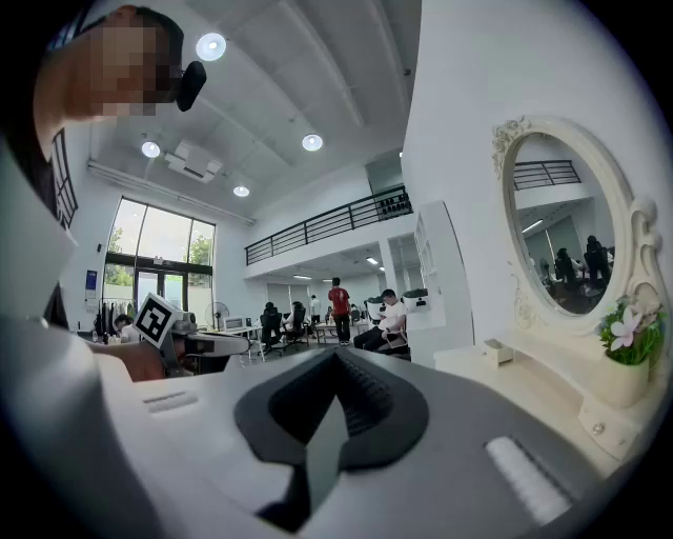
Prompt: If I'm looking through this camera, how far away is the surface at (198, 314)?
(A) 199 cm
(B) 426 cm
Response: (B) 426 cm

Prompt: I need to know which of the surface at (420, 358) and the surface at (381, 176) is farther from the camera.
(A) the surface at (381, 176)
(B) the surface at (420, 358)
Response: (A) the surface at (381, 176)

Prompt: Depth estimate for the surface at (325, 291), please.
(A) 642 cm
(B) 1171 cm
Response: (A) 642 cm

Prompt: What's the range from the camera to the surface at (421, 142)?
(A) 62 cm
(B) 128 cm
Response: (B) 128 cm

Prompt: Between the surface at (289, 206) and the surface at (421, 142), what's the distance?
(A) 1092 cm
(B) 5226 cm
(C) 499 cm
(D) 2389 cm
Response: (C) 499 cm

Prompt: Give me the range from the camera to the surface at (289, 206).
(A) 996 cm
(B) 545 cm
Response: (B) 545 cm

Prompt: How far is the surface at (206, 265) from me, looking through this camera?
(A) 483 cm
(B) 681 cm
Response: (A) 483 cm

Prompt: Calculate the distance from the surface at (198, 314) to the surface at (325, 291).
(A) 794 cm
(B) 479 cm
Response: (B) 479 cm

